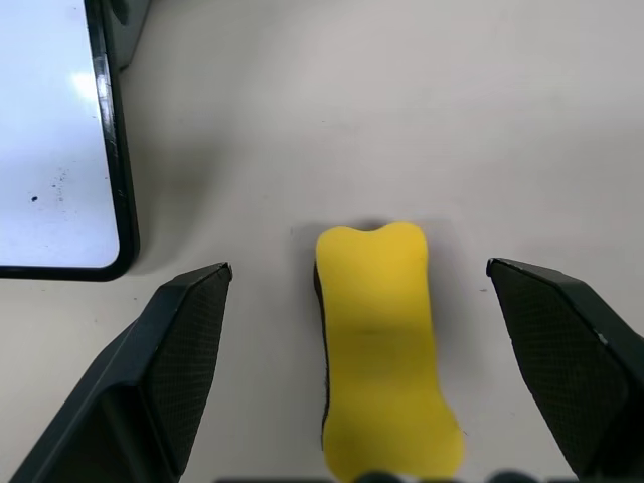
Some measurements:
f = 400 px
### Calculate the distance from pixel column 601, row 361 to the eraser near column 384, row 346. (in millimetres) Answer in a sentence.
The Euclidean distance from pixel column 601, row 361 to the eraser near column 384, row 346 measures 55 mm.

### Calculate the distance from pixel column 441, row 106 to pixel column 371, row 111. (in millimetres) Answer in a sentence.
The Euclidean distance from pixel column 441, row 106 to pixel column 371, row 111 measures 27 mm.

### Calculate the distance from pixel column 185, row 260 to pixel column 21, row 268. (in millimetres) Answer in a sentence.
The Euclidean distance from pixel column 185, row 260 to pixel column 21, row 268 measures 55 mm.

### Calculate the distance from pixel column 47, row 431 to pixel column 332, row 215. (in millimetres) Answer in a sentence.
The Euclidean distance from pixel column 47, row 431 to pixel column 332, row 215 measures 104 mm.

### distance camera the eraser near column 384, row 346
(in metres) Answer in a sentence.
Along the camera's viewing axis, the eraser near column 384, row 346 is 0.110 m out.

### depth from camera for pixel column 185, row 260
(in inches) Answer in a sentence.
In this image, the depth of pixel column 185, row 260 is roughly 5.4 in.

